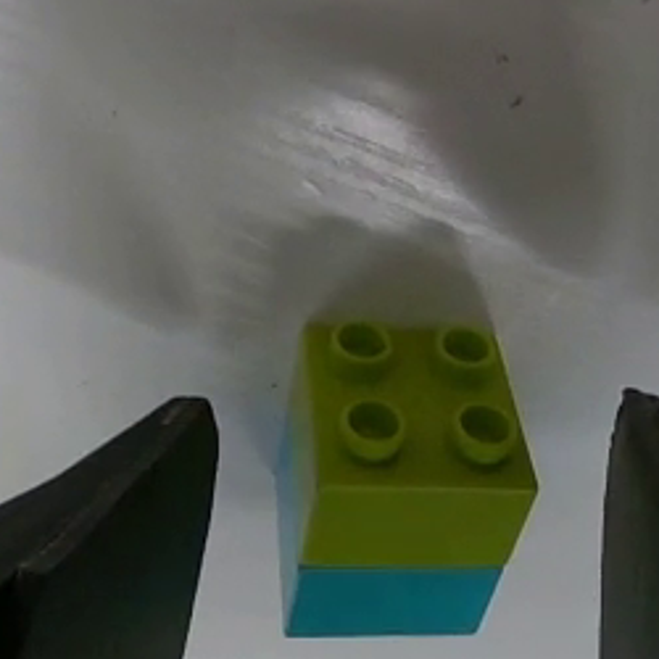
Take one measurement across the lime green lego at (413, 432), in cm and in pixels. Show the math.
Real size ≈ 3.5 cm
Opposite edges: (413, 330), (413, 568)
Apparent size = 568 − 330 = 238 px
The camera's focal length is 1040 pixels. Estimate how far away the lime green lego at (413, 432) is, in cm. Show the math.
Depth = focal length × real size ÷ apparent size = 1040 × 3.5 ÷ 238 = 15.3 cm
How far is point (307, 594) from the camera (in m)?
0.15
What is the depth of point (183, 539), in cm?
13.1
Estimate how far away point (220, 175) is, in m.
0.14
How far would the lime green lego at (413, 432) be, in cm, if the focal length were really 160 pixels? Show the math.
Depth = focal length × real size ÷ apparent size = 160 × 3.5 ÷ 238 = 2.4 cm
